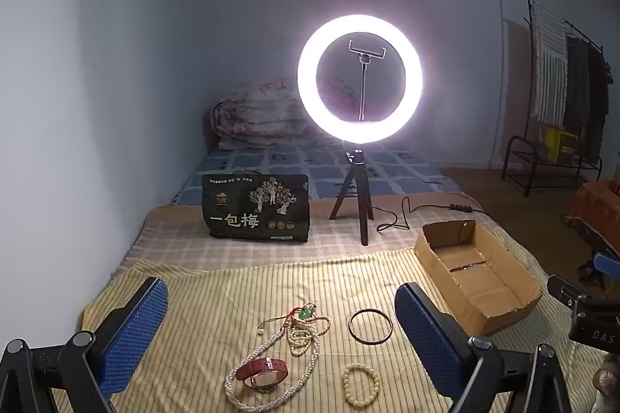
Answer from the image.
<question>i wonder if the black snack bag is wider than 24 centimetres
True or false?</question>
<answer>False.</answer>
